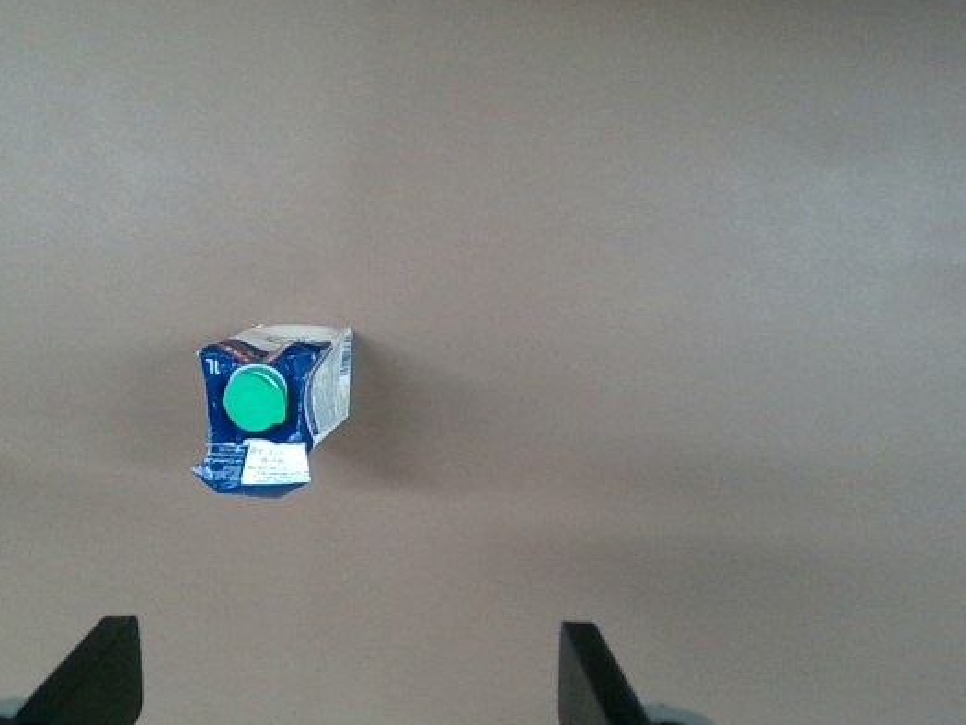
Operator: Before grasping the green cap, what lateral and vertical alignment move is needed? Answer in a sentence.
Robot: Before approaching the green cap, the arm must first move 6.1 cm to the left and 3.1 cm up.
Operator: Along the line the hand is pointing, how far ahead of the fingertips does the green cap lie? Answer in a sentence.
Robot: Ignoring sideways offset, the green cap is ahead of the fingertips along the approach axis by 20.5 cm.
